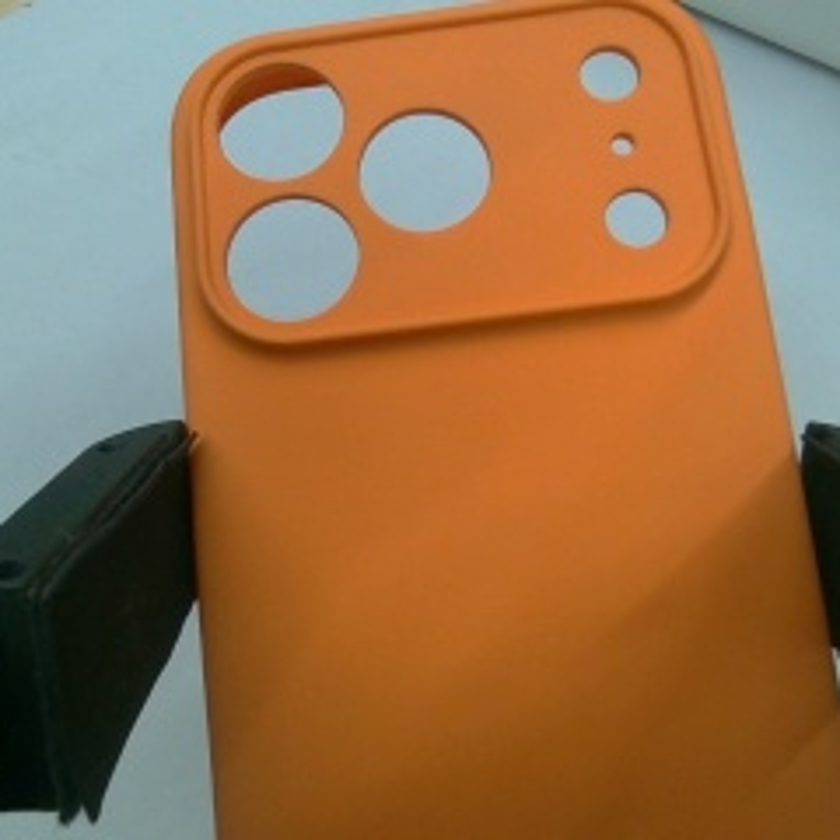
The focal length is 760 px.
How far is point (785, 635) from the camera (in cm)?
8.1
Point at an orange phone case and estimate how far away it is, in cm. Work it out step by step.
Pixel: (519, 656)
Opposite edges: (199, 458), (785, 412)
Size in the image = sqrt((785 - 199)^2 + (458 - 412)^2) = 588 px
Actual size: about 6.6 cm
Distance = focal length * actual size / size in the image = 760 * 6.6 / 588 = 8.5 cm
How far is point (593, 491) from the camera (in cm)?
8.4
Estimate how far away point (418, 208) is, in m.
0.264
